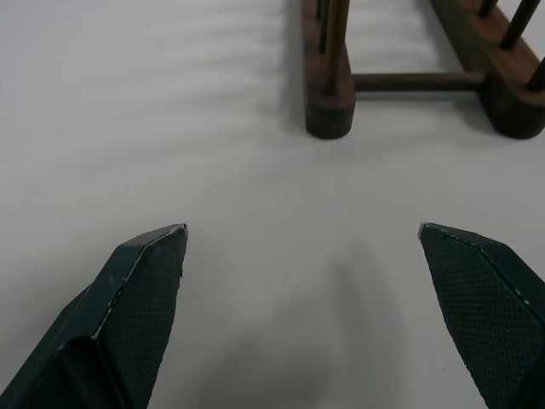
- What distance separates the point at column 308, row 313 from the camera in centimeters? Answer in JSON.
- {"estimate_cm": 11.4}
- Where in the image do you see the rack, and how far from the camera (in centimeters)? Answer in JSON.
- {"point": [409, 81], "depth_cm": 17.3}
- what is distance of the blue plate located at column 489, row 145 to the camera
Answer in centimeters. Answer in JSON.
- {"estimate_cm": null}
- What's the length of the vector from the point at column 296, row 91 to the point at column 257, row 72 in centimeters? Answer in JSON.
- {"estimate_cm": 2.9}
